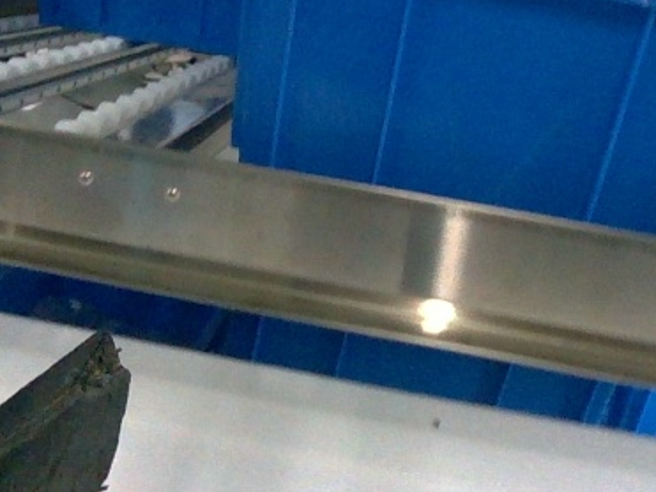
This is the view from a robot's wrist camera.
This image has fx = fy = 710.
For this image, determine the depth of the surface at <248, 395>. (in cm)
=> Around 51.4cm.
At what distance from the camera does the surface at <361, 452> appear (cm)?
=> I'd estimate 48.3cm.
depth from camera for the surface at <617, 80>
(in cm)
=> Close to 39.5cm.
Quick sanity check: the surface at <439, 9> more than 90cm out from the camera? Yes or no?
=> no
